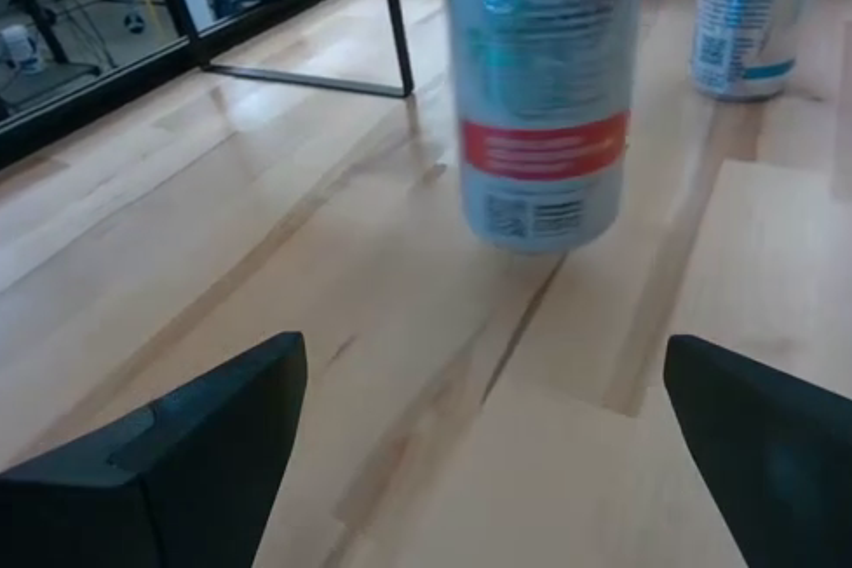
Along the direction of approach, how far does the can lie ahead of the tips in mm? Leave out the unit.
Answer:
86
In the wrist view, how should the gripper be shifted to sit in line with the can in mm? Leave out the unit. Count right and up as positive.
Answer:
[24, 43]
